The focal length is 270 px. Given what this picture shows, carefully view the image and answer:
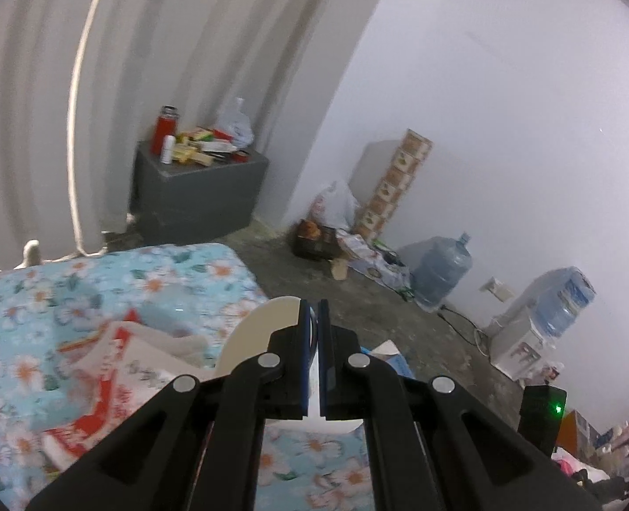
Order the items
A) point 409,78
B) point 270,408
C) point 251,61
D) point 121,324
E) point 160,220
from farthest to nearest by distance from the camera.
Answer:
point 409,78
point 251,61
point 160,220
point 121,324
point 270,408

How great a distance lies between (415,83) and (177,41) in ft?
4.211

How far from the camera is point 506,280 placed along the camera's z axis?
4.425 ft

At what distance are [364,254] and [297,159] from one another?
0.619m

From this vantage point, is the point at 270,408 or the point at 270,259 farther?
the point at 270,259

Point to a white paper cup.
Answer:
(260, 331)

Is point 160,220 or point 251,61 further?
point 251,61

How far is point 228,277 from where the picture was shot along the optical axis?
481 mm

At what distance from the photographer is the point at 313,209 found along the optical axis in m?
1.548

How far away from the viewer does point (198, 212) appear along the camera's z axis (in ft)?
3.358

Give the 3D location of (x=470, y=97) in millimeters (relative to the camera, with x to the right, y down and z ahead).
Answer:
(875, -869, 1134)

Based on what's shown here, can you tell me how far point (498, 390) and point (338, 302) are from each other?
108.6 centimetres

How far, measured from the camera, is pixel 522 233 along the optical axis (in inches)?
47.98

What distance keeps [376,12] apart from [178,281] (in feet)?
4.118

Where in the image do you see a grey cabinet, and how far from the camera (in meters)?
(193, 191), 0.929 meters

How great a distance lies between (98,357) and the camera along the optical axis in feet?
0.748

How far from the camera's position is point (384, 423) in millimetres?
53

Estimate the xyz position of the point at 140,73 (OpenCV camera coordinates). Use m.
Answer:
(-0.586, -0.599, 0.614)

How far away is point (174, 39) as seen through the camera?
0.677 m
